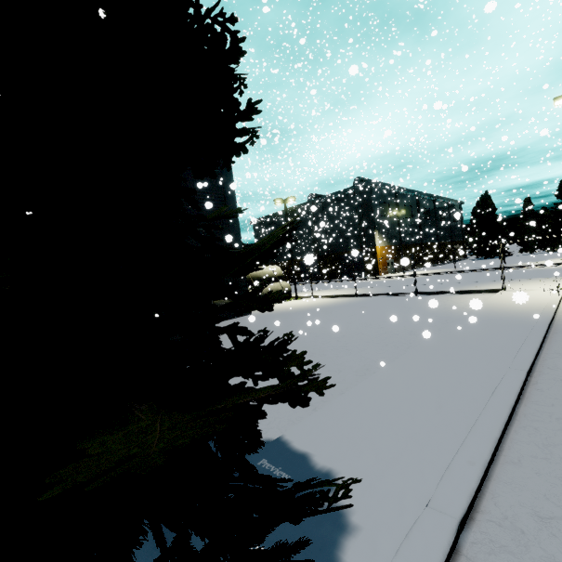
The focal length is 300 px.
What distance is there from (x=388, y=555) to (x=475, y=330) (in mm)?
9538

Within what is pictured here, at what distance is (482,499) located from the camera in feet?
11.7

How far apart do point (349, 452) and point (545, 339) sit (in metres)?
8.30

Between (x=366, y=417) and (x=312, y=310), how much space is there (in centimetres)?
1556

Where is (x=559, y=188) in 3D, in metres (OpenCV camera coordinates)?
(51.15, -16.97, 55.04)

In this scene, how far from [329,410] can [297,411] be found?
0.78 meters

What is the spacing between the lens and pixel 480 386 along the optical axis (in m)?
6.13

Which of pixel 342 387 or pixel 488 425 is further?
pixel 342 387

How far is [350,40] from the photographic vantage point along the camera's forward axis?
1373 cm

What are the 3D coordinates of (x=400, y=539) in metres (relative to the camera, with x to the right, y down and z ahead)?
(1.24, 2.65, 3.01)

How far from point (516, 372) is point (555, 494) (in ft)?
11.9

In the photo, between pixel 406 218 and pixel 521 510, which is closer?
pixel 521 510

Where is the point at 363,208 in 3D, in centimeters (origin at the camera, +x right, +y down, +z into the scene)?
(1417, -1229, 5087)

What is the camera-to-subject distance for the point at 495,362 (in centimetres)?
730

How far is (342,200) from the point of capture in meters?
53.6

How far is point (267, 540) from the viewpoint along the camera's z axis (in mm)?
3187

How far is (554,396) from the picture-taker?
5.71m

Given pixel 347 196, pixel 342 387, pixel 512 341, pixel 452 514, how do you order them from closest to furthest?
pixel 452 514, pixel 342 387, pixel 512 341, pixel 347 196

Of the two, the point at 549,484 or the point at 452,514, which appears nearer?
the point at 452,514

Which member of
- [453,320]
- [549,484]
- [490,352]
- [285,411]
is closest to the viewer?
[549,484]

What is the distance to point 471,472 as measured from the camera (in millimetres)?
3754

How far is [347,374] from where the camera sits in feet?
26.6

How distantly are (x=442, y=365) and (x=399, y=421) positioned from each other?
3090 mm
